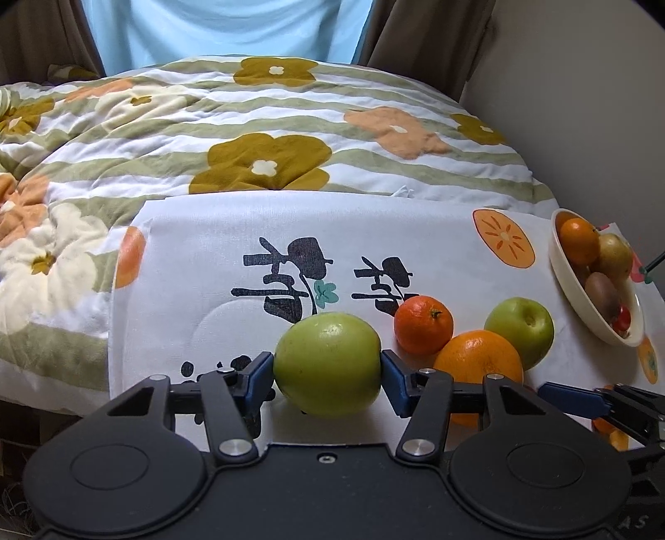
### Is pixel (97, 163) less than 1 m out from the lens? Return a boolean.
True

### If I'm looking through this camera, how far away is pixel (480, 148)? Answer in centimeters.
~80.7 cm.

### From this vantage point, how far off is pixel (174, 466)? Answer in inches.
~2.0 in.

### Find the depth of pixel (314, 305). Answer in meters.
~0.201 m.

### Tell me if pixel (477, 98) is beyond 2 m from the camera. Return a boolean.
False

